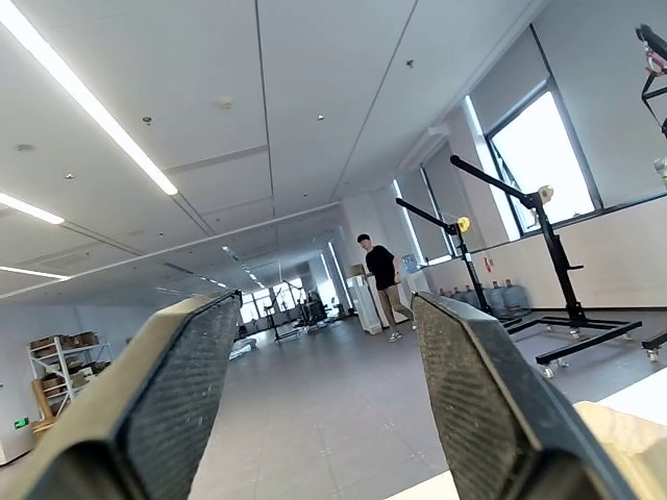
### What distance separates pixel (x=229, y=67) from the camera in cm?
199.1

### How much distance separates the camera from pixel (x=148, y=58) in cm?
176.7

### Is pixel (x=461, y=427) in excess of 9.3 cm from the lens?
nope

### Give the depth of pixel (x=473, y=311) relative to the camera. [cm]
7.4

### What's the depth of pixel (x=434, y=301) in this frame in cm?
8.3

